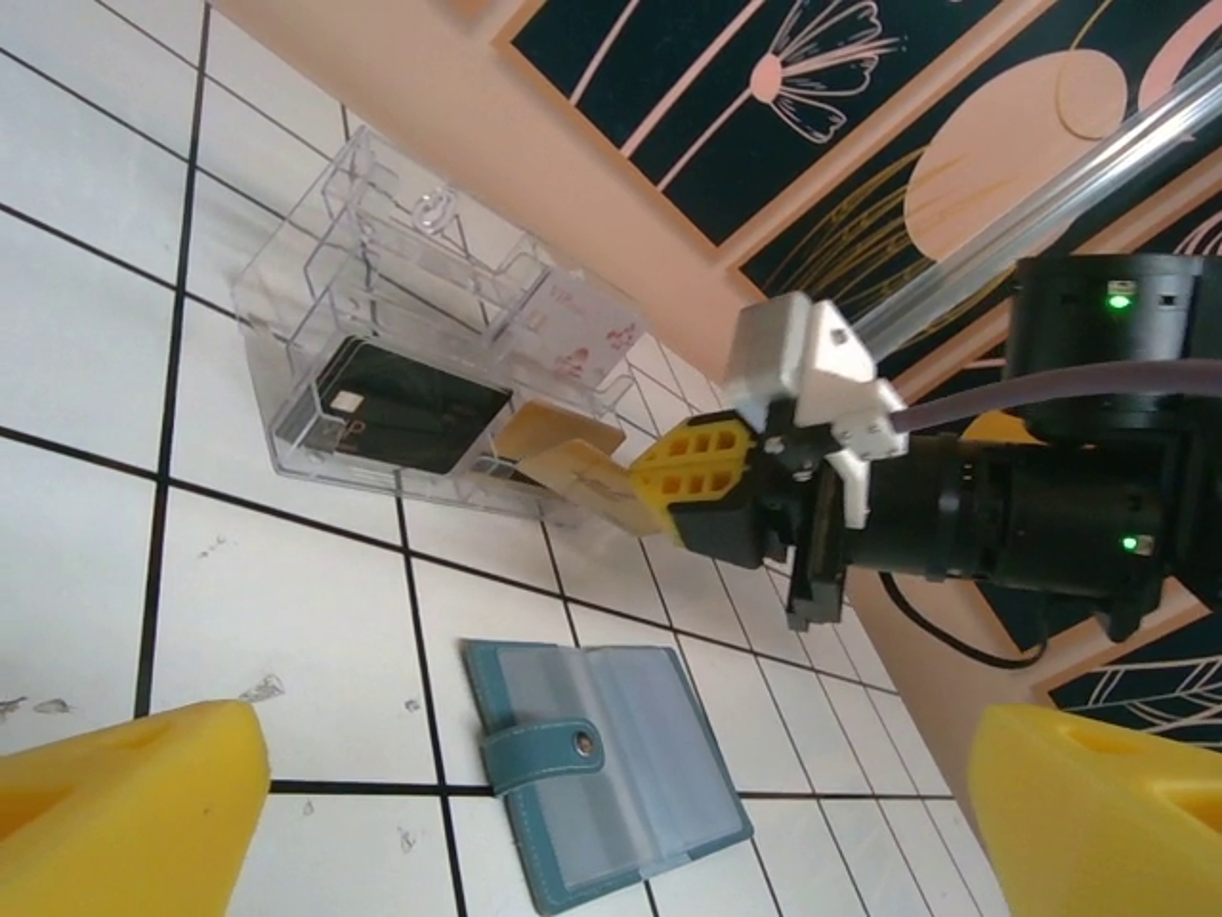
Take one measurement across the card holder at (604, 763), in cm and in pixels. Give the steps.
Actual size ≈ 10.1 cm
Edges: (559, 646), (648, 878)
Apparent size = √((648 - 559)² + (878 - 646)²) = 248 px
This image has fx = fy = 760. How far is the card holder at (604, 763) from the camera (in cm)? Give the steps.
Depth = focal length × actual size / apparent size = 760 × 10.1 / 248 = 31.0 cm
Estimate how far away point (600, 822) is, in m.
0.29
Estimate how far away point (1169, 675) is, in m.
0.67
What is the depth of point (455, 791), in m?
0.26
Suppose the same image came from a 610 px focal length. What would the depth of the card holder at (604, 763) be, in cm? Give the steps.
Depth = focal length × actual size / apparent size = 610 × 10.1 / 248 = 24.8 cm
